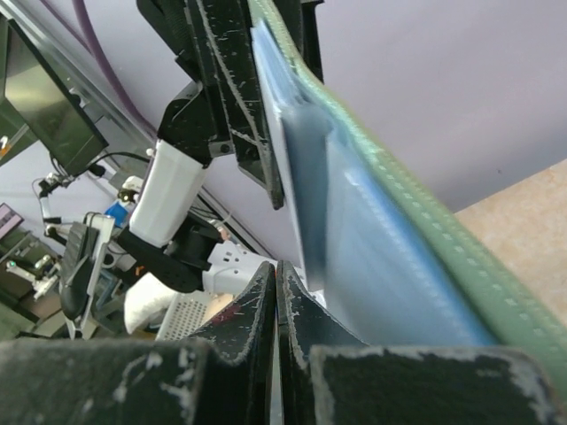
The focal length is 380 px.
<question>Has the point at (174, 289) got more than 30 centimetres of space between it and the camera? Reply YES or NO.</question>
<answer>YES.</answer>
<question>From the camera, how far is the point at (232, 42)?</question>
<answer>Seen from the camera, the point at (232, 42) lies at a depth of 20.1 centimetres.</answer>
<question>From the camera's point of view, is the point at (237, 79) or the point at (285, 41) farther away?</question>
<answer>Between the point at (285, 41) and the point at (237, 79), the more distant from the lens is the point at (237, 79).</answer>
<question>Report the depth value at the point at (505, 319).</question>
<answer>The camera is separated from the point at (505, 319) by 7.4 centimetres.</answer>
